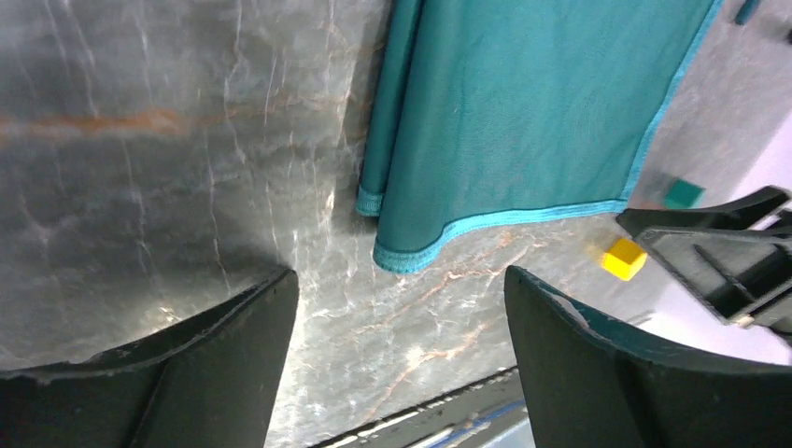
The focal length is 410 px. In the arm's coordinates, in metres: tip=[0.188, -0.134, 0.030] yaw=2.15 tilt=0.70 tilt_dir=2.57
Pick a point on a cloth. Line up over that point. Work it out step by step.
Cloth: pixel (526, 86)
Where the gripper would land: (389, 268)
Offset right in the image ≈ 0.085 m
Offset up in the image ≈ 0.050 m
Image right, in the arm's axes = (cos(yaw), sin(yaw)) = (cos(2.15), sin(2.15)) = (-0.547, 0.837)
Image up, in the arm's axes = (-sin(yaw), cos(yaw)) = (-0.837, -0.547)
Move = offset right * image right + offset up * image up = 0.085 * (-0.547, 0.837) + 0.050 * (-0.837, -0.547) = (-0.088, 0.044) m
Target = tip + move = (0.188, -0.134) + (-0.088, 0.044) = (0.100, -0.090) m
Length of the move = sqrt((-0.088)^2 + 0.044^2) = 0.098 m
Lined up before moving (within 0.02 m)? 0.098 >= 0.02, so no
